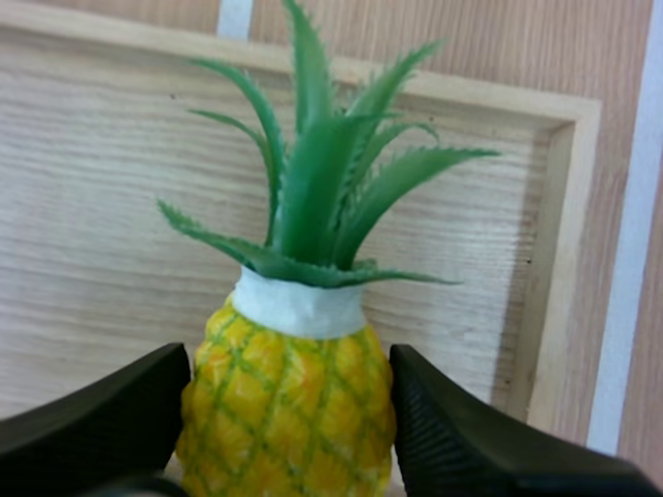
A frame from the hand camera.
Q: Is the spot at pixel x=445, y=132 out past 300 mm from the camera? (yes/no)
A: no
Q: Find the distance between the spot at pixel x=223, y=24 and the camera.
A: Approximately 152 mm.
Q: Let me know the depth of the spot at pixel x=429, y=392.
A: About 85 mm from the camera.
